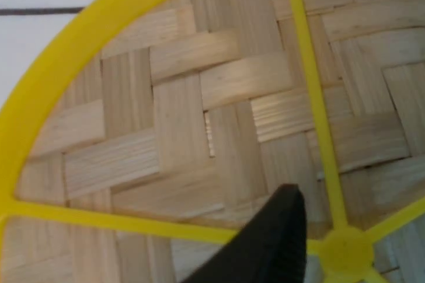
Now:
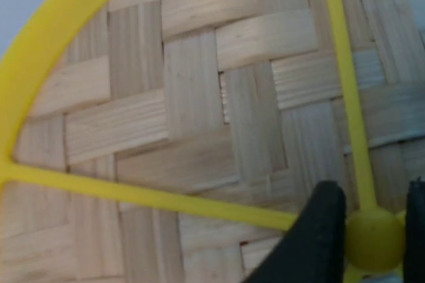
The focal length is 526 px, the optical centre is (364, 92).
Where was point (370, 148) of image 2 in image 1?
moved
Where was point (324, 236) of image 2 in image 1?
on the gripper
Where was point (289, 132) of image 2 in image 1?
moved
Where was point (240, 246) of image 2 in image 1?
out of view
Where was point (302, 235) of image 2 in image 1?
on the gripper
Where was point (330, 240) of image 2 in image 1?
on the gripper
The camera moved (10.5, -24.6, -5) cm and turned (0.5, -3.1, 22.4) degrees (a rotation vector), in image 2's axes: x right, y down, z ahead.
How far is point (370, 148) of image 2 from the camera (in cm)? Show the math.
In image 1: it moved, so can't triangulate
Depth ≈ 13.1 cm
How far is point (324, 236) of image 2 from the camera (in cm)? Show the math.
In image 1: it moves with the camera, so can't triangulate
Depth ≈ 9.0 cm
